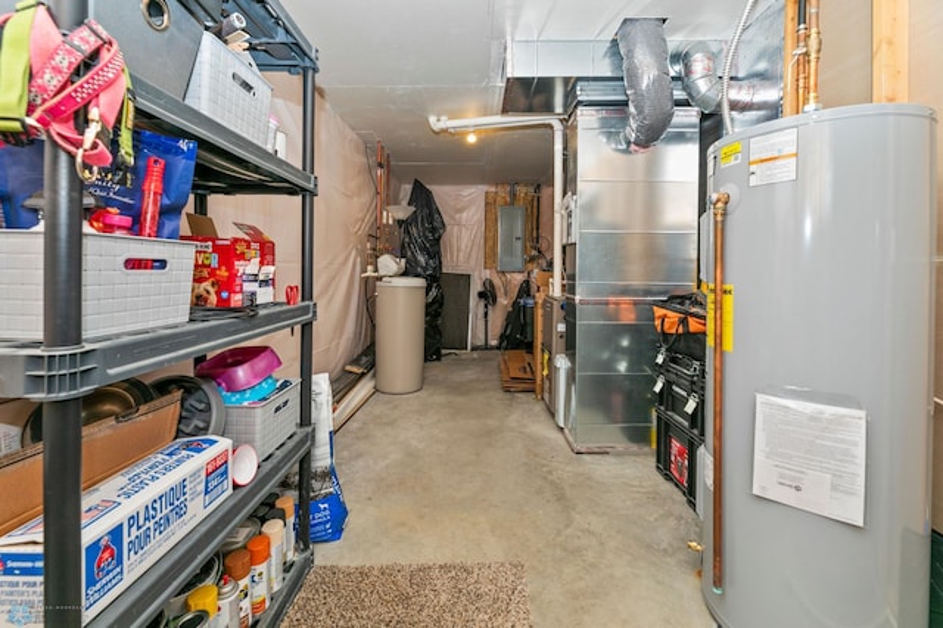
Between the black trash bag @ x=426, y=260 and the cardboard box @ x=230, y=266, the lens is nearest to the cardboard box.
The camera sees the purple plastic container at a depth of 1.25 meters.
The span of the cardboard box @ x=230, y=266 from edge to edge is 0.23 meters.
Lengthwise, the black trash bag @ x=426, y=260 comes in at around 1.70 meters.
